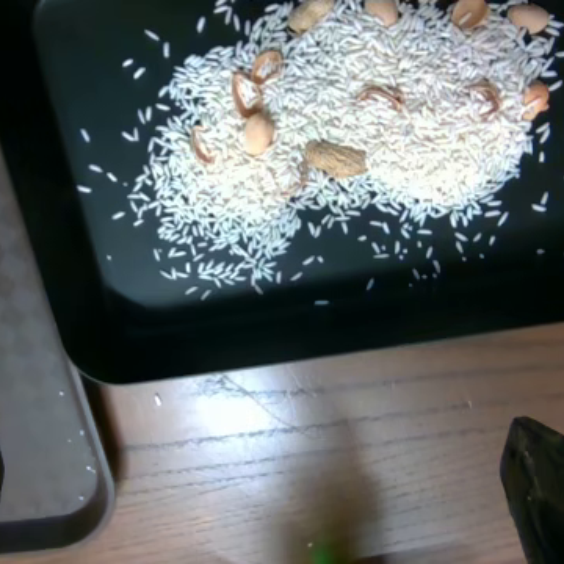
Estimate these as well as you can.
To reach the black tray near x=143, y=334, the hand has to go left.
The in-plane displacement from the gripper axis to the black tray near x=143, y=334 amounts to 0.052 m to the left and 0.066 m down.
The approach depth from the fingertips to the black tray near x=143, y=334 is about 0.158 m.
